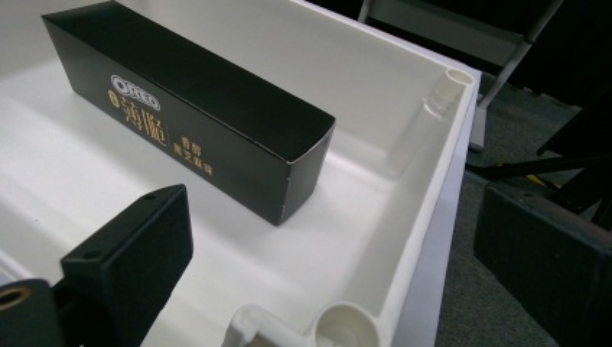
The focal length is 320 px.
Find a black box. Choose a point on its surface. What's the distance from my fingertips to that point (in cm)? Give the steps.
Where the fingertips would meet: pixel (330, 191), depth ~ 11.2 cm
Black box: pixel (238, 130), depth ~ 15.3 cm
Ahead = object depth - fingertip depth = 15.3 - 11.2 = 4.1 cm
Right of the fingertips ~ -4.1 cm
Down from the fingertips ~ -2.7 cm
Total distance = sqrt(ahead**2 + right**2 + down**2) = sqrt(4.1**2 + (-4.1)**2 + (-2.7)**2) = 6.4 cm
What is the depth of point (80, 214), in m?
0.169
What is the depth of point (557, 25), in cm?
181.0
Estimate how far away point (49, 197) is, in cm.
17.2
